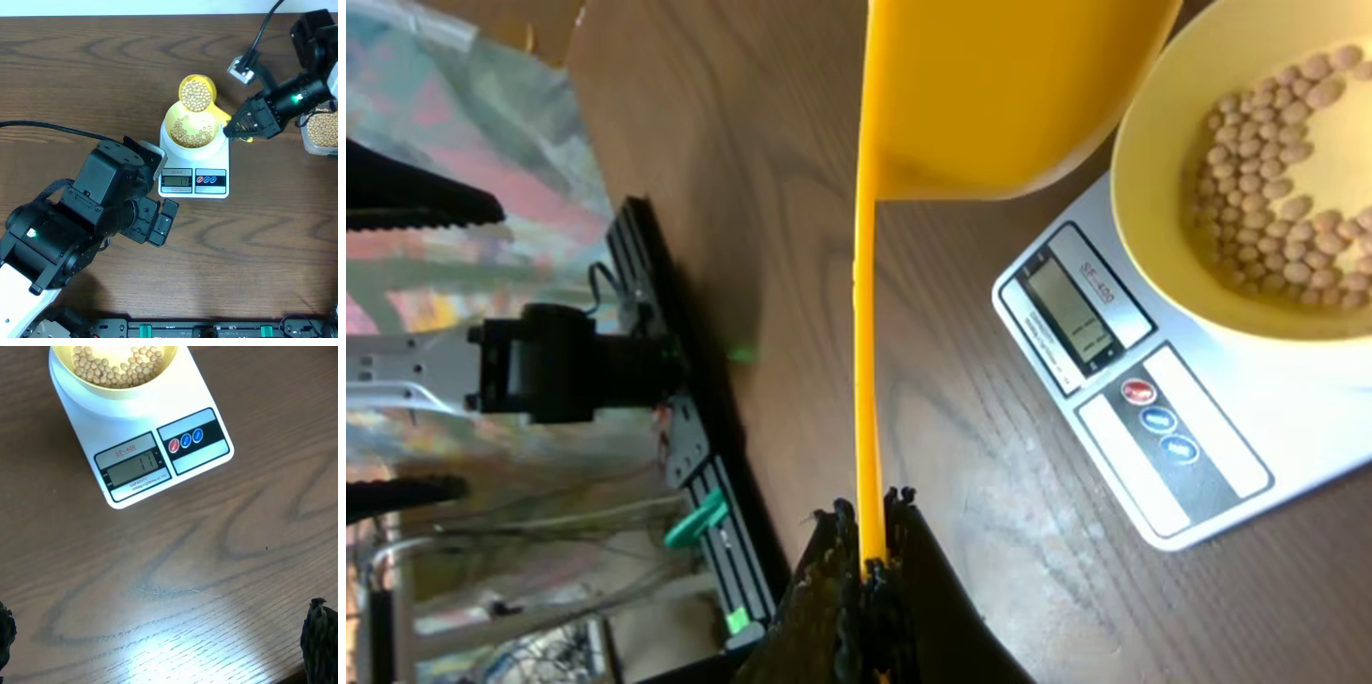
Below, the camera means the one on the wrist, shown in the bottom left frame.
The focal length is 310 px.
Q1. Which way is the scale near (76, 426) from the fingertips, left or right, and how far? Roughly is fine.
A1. It's 9 cm to the left.

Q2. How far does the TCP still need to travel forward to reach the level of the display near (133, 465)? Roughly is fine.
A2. 24 cm forward.

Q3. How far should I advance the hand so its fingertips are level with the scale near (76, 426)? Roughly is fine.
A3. 25 cm.

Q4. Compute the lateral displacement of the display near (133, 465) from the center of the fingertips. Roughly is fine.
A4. Roughly 3 cm to the left for the display near (133, 465).

